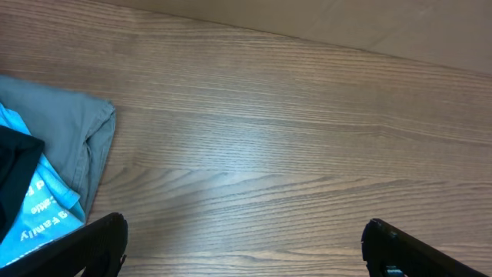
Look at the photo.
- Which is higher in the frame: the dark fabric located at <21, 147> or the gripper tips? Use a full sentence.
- In the frame, the dark fabric located at <21, 147> appears higher than the gripper tips.
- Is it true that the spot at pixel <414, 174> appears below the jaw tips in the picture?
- No.
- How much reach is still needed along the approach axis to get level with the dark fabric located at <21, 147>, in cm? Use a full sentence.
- In the gripper's forward direction, the gap from the tips to the dark fabric located at <21, 147> measures 13.7 cm.
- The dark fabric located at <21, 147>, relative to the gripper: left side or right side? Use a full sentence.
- The dark fabric located at <21, 147> lies to the gripper's left.
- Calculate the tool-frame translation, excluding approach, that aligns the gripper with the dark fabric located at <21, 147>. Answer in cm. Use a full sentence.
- Aligning the claw with the dark fabric located at <21, 147> in the end effector's frame takes 21.5 cm left and 3.9 cm down.
